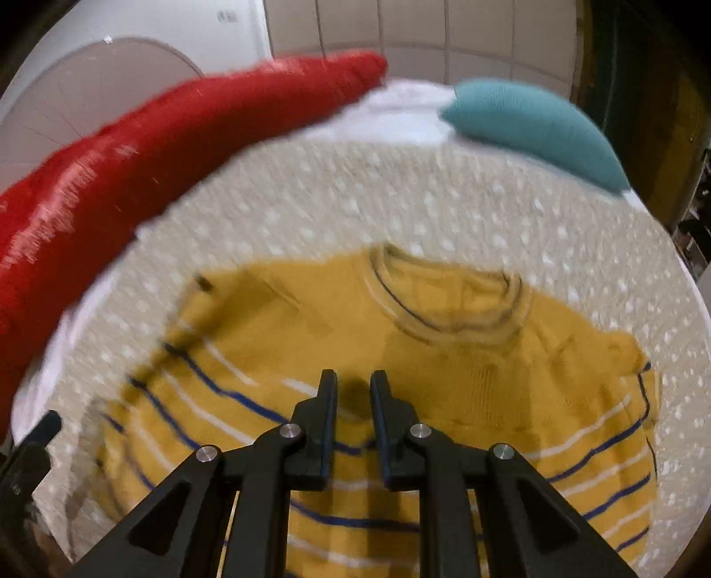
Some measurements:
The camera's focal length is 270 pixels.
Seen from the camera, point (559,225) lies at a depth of 9.7 in.
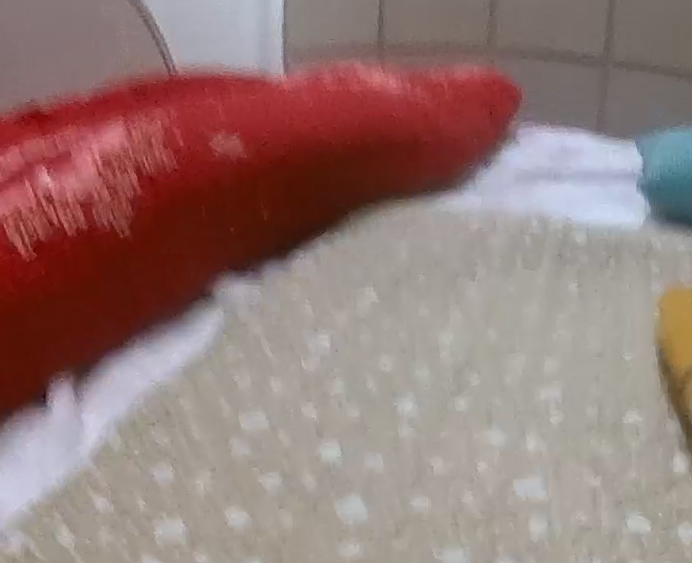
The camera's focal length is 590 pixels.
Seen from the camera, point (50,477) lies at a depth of 12.4 in.
